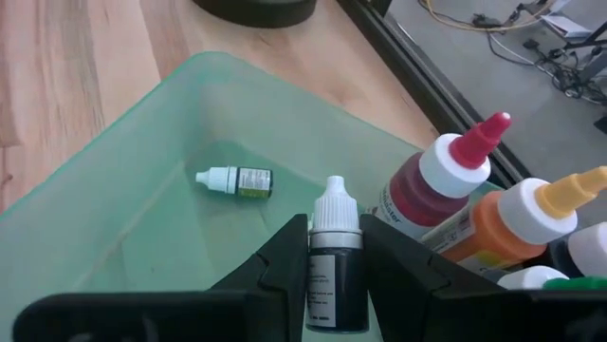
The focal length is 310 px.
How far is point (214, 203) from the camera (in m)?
0.199
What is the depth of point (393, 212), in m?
0.162
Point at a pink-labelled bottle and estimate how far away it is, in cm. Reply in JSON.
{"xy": [429, 189], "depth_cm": 14.1}
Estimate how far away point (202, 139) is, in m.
0.213
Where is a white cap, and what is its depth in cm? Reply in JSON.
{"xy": [529, 278], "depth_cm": 11.1}
